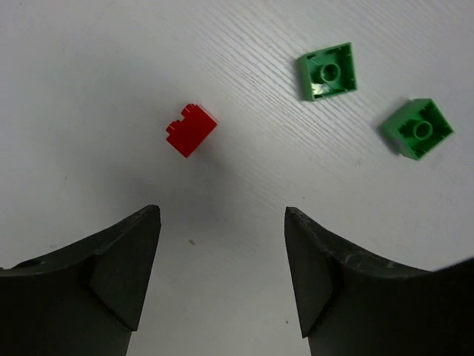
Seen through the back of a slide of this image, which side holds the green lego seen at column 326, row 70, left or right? left
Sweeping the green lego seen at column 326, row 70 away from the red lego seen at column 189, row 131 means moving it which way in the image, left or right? right
